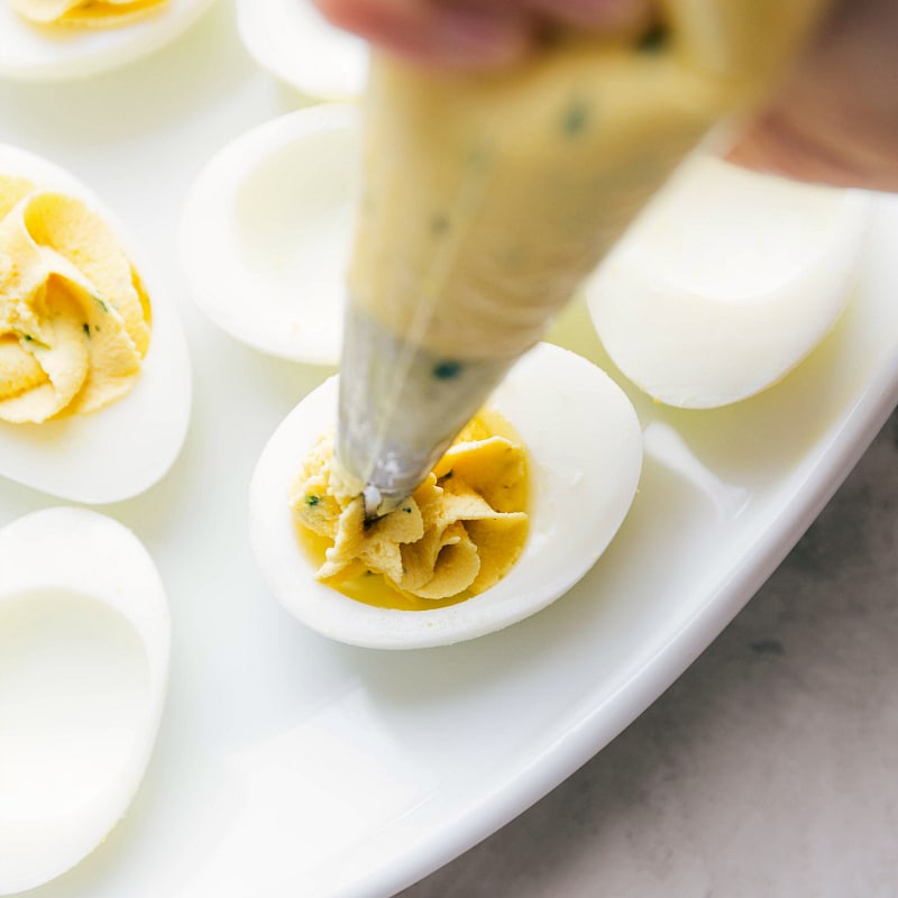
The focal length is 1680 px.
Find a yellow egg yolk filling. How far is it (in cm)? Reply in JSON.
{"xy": [427, 524], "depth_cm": 23.2}
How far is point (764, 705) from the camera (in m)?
0.263
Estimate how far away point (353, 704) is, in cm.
24.6
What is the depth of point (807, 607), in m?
0.267
